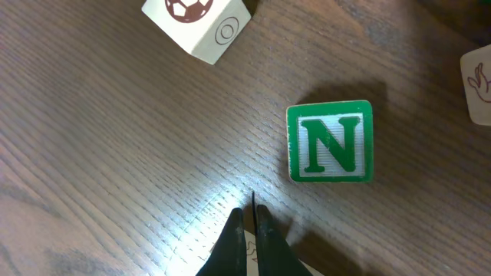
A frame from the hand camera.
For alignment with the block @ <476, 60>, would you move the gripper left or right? right
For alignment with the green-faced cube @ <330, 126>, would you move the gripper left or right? right
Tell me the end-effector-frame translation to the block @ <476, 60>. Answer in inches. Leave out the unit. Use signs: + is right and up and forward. [3.4, 2.3, 1.0]
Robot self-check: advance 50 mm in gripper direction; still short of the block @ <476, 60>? no
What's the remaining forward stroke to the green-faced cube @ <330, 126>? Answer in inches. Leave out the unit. 0.4
